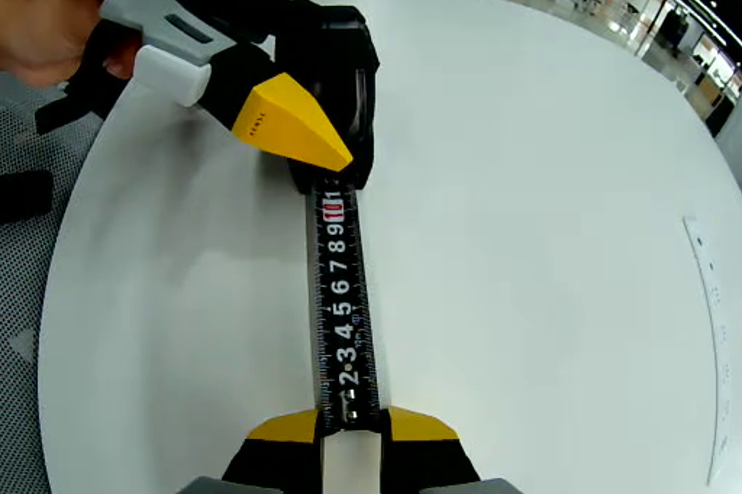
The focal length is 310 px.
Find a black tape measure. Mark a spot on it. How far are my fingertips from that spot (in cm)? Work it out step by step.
Where the fingertips would meet: pixel (363, 396), depth ~ 12.5 cm
Black tape measure: pixel (344, 351), depth ~ 11.6 cm
Forward = object depth - fingertip depth = 11.6 - 12.5 = -0.9 cm
Right of the fingertips ~ -0.8 cm
Down from the fingertips ~ -2.5 cm
Straight-line distance = sqrt(forward**2 + right**2 + down**2) = sqrt((-0.9)**2 + (-0.8)**2 + (-2.5)**2) = 2.8 cm
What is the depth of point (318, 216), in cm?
13.9
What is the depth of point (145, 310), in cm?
14.1
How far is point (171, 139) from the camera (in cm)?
18.9
